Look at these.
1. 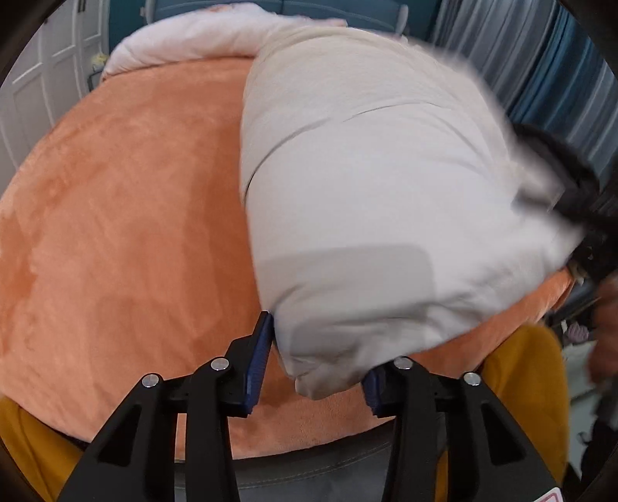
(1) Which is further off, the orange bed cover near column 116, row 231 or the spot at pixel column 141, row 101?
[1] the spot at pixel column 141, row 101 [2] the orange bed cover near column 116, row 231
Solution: [1] the spot at pixel column 141, row 101
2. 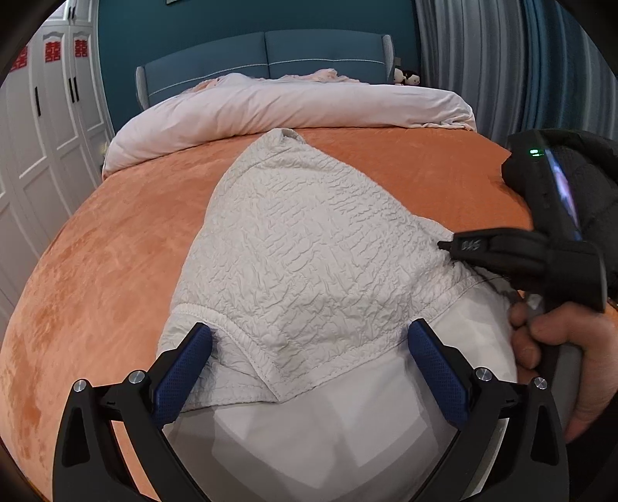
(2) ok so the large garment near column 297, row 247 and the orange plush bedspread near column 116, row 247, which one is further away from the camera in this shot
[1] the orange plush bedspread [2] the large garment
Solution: [1] the orange plush bedspread
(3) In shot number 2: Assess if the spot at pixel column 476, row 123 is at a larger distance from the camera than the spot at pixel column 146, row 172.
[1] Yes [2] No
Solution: [1] Yes
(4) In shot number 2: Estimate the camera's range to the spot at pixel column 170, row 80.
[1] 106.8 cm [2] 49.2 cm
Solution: [1] 106.8 cm
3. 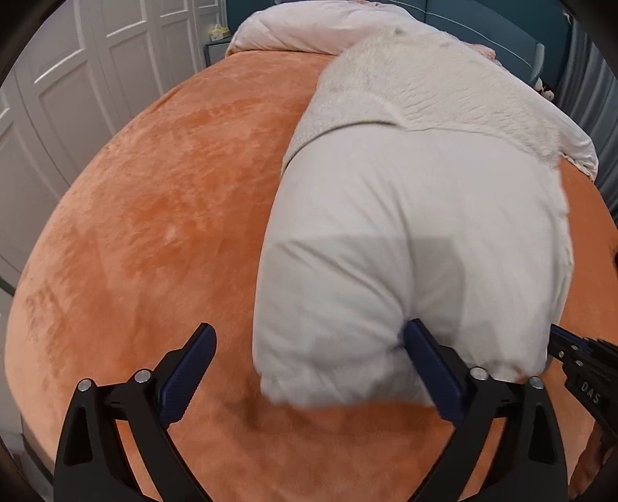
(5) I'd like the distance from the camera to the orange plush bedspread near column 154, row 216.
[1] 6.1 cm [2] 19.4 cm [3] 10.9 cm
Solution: [2] 19.4 cm
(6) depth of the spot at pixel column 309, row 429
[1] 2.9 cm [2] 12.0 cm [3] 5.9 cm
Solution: [2] 12.0 cm
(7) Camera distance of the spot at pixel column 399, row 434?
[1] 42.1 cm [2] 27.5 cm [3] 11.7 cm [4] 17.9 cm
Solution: [3] 11.7 cm
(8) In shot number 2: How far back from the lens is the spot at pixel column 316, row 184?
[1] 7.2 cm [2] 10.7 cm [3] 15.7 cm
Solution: [3] 15.7 cm
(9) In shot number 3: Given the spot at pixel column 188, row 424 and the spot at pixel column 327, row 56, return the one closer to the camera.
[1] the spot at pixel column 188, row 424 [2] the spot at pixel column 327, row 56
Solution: [1] the spot at pixel column 188, row 424
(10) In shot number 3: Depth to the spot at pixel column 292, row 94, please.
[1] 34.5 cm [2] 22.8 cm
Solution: [1] 34.5 cm
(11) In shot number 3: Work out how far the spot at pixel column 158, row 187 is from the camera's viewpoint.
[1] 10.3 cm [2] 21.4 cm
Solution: [2] 21.4 cm
